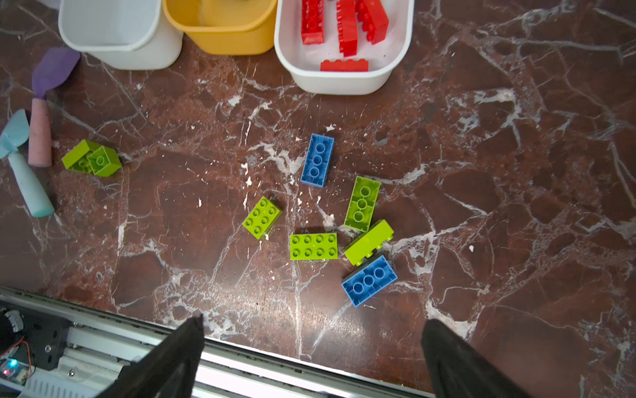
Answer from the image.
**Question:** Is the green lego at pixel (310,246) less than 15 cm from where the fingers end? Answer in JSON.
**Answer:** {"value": false}

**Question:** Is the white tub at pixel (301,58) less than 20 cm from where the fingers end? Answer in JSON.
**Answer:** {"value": false}

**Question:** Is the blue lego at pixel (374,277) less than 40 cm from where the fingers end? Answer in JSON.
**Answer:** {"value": true}

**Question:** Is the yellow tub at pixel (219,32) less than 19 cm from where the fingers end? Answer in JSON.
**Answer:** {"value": false}

